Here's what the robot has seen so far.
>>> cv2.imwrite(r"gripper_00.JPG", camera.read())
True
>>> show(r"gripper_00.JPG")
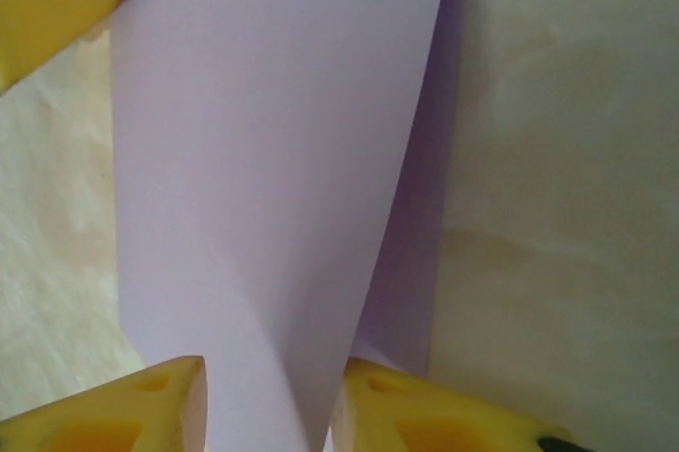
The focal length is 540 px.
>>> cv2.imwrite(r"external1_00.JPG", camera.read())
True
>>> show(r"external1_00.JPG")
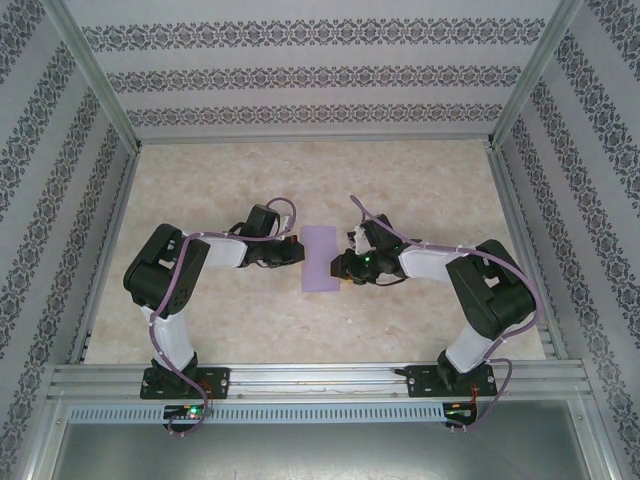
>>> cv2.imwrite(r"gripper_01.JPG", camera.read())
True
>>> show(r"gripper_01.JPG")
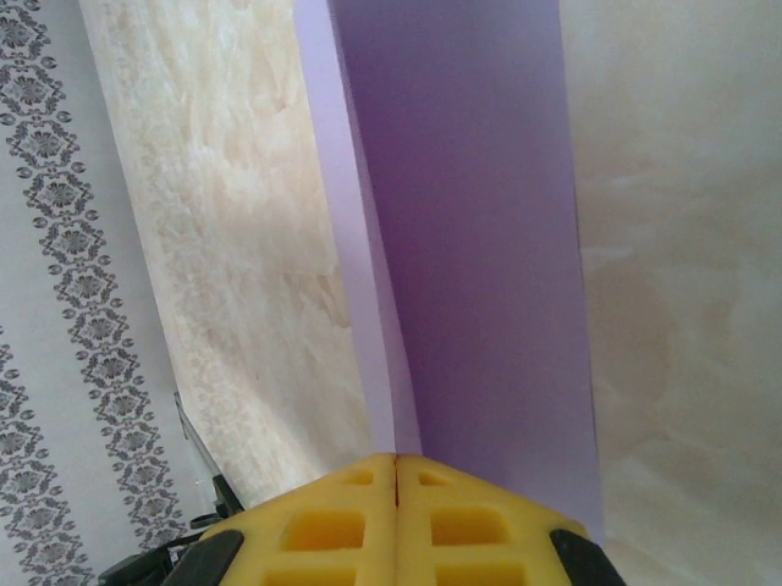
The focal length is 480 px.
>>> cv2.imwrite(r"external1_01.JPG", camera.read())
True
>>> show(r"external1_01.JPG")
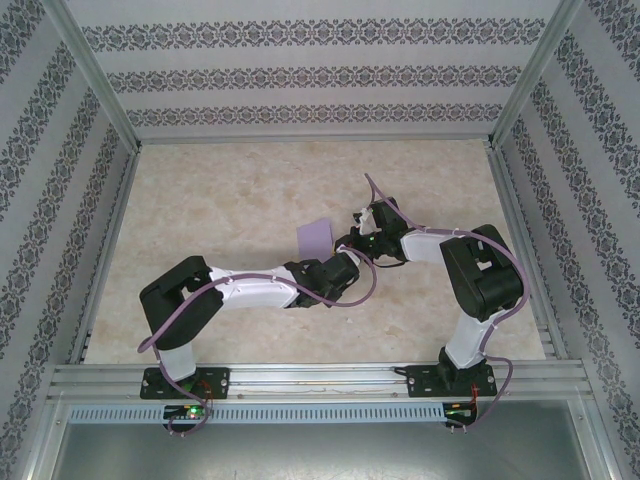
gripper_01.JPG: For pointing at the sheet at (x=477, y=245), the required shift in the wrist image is up.
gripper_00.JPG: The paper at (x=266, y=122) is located 5.0 cm from the end effector's fingertips.
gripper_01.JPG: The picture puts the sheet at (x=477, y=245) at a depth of 11.4 cm.
